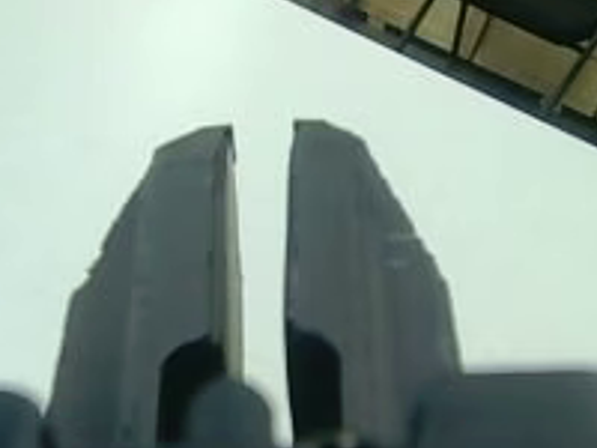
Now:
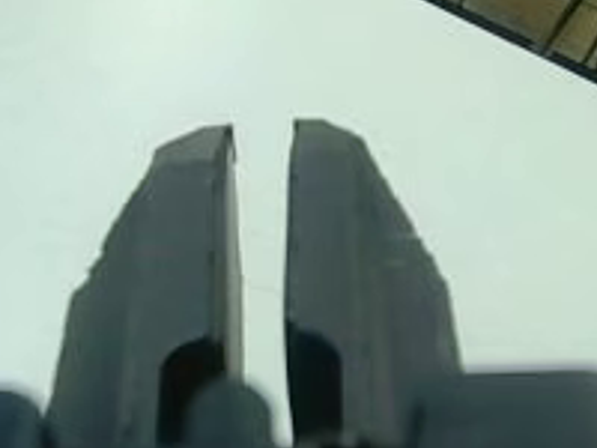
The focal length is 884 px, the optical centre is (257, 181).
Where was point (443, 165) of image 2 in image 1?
[435, 231]
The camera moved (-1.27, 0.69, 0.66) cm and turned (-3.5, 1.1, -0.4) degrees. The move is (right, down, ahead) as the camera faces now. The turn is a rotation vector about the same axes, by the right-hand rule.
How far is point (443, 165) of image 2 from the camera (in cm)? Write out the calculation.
Same point in image 1: (435, 231)
Lens distortion: small
Corrected for the turn = (435, 231) rotated by (3.5, -1.1, 0.4) degrees = (417, 178)
Parallax in x = 417 − 443 = -26 px
Pixels from centre = 417 − 257 = 160 px
Depth = (focal length × move right − pixels from centre × move ahead) ÷ parallax = (884 × (-1.27) − 160 × 0.66) ÷ (-26) = (-1122.68 − 105.6) ÷ (-26) = -1228.28 ÷ (-26) = 47.2 cm
